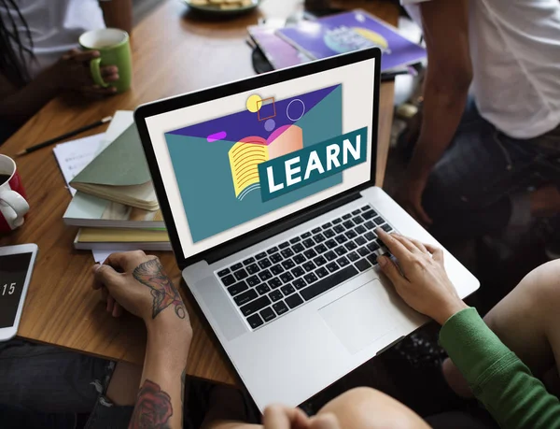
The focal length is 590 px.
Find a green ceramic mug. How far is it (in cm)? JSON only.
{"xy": [109, 55], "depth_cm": 98.2}
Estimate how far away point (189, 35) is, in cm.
120.3
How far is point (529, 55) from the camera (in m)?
1.023
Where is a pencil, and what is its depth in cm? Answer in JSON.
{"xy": [64, 136], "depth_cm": 93.8}
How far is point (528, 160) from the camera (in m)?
1.140
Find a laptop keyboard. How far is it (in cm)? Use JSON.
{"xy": [303, 265], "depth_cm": 77.1}
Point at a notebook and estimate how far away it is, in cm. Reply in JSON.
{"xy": [353, 37], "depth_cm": 111.8}
